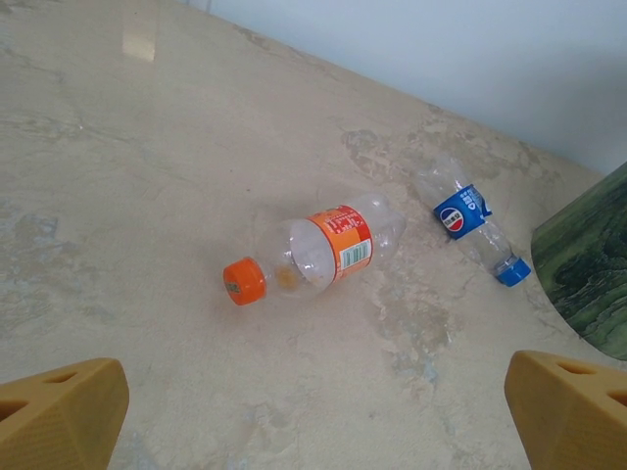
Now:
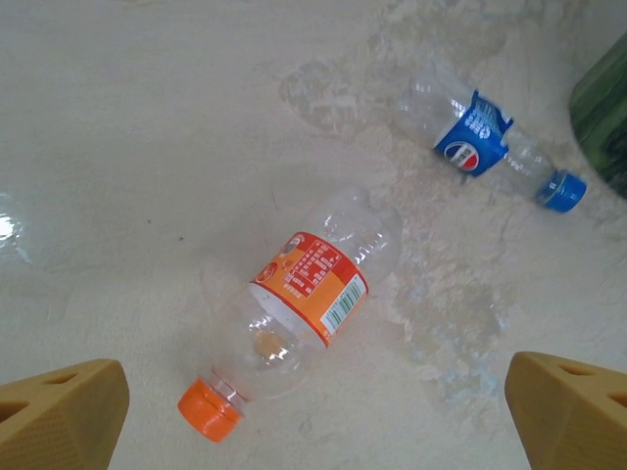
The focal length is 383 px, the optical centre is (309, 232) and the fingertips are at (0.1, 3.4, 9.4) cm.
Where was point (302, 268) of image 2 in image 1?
[337, 219]
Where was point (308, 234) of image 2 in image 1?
[345, 206]
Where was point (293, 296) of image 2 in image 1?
[328, 230]
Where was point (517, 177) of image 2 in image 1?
[485, 245]
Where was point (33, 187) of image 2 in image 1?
[164, 119]
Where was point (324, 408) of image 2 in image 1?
[309, 335]
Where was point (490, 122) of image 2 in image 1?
[476, 202]
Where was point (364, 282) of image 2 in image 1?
[372, 248]
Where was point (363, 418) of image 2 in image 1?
[334, 354]
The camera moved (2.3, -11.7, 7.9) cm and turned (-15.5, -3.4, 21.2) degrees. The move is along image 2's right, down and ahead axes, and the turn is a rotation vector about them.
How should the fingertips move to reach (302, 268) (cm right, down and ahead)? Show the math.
Same point in image 1: (337, 219)
Lens distortion: small
With the camera's turn undone = (337, 219) rotated by (15.5, 3.4, -21.2) degrees = (335, 99)
Shift in y = 99 - 268 = -169 px
Pixels from centre = 99 - 232 = -133 px
Depth = (focal length * move down - pixels from centre * move ahead) / shift = (383 * (-11.7) - (-133) * 7.9) / (-169) = (-4481.1 - (-1050.7)) / (-169) = -3430.4 / (-169) = 20.3 cm
Right of the camera = (x - centre x) * depth / focal length = (302 - 309) * 20.3 / 383 = -0.4 cm
Down from the camera = (y - centre y) * depth / focal length = (268 - 232) * 20.3 / 383 = 1.9 cm
From the fingertips = (right, down, depth) - fingertips = (-0.4, 1.9, 20.3) - (0.1, 3.4, 9.4) = (-0.5, -1.5, 10.9) cm
Between the fingers? no
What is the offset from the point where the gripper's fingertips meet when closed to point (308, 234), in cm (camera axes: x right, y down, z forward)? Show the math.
Same point in image 1: (345, 206)
Lens distortion: small
With the camera's turn undone = (345, 206) rotated by (15.5, 3.4, -21.2) degrees = (338, 82)
Shift in y = 82 - 234 = -152 px
Pixels from centre = 82 - 232 = -150 px
Depth = (focal length * move down - pixels from centre * move ahead) / shift = (383 * (-11.7) - (-150) * 7.9) / (-152) = (-4481.1 - (-1185)) / (-152) = -3296.1 / (-152) = 21.7 cm
Right of the camera = (x - centre x) * depth / focal length = (308 - 309) * 21.7 / 383 = -0.1 cm
Down from the camera = (y - centre y) * depth / focal length = (234 - 232) * 21.7 / 383 = 0.1 cm
From the fingertips = (right, down, depth) - fingertips = (-0.1, 0.1, 21.7) - (0.1, 3.4, 9.4) = (-0.2, -3.3, 12.3) cm
Between the fingers? no
